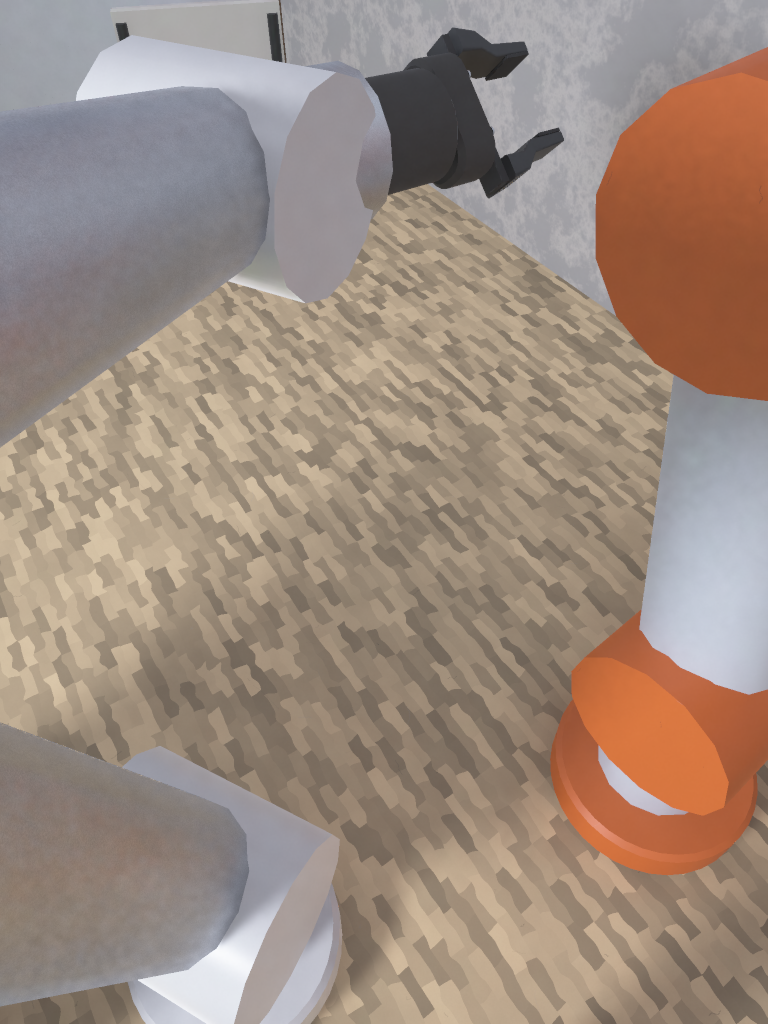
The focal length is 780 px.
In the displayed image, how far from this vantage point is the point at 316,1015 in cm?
49.0

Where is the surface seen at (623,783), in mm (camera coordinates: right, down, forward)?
(164, 186, 537)

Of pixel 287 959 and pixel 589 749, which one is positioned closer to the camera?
pixel 287 959

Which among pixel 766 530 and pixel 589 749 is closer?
pixel 766 530

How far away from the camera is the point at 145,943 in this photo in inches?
11.04

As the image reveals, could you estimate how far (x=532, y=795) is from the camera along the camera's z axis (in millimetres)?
584

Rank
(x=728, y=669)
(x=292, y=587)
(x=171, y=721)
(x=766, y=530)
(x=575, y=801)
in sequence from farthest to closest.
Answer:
(x=292, y=587) → (x=171, y=721) → (x=575, y=801) → (x=728, y=669) → (x=766, y=530)

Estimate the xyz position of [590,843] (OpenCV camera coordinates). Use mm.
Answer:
(146, 235, 556)

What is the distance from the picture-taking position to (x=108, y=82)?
355 mm

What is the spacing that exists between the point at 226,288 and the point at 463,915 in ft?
2.606

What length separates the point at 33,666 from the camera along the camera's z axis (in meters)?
0.662

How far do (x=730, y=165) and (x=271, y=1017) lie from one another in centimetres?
49.5

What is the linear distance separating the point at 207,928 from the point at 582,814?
30.0 cm

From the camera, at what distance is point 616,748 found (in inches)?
19.06

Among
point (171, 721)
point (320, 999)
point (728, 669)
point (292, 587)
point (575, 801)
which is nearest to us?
point (728, 669)

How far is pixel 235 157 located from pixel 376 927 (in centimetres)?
47.6

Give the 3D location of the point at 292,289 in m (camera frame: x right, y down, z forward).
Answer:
(-0.043, -0.105, 0.370)

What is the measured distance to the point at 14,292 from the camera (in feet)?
0.590

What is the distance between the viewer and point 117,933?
0.255m

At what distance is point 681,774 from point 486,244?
2.715 feet

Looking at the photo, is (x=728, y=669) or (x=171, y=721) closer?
(x=728, y=669)

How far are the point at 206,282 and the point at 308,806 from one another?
42.0 cm

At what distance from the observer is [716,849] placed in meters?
0.525
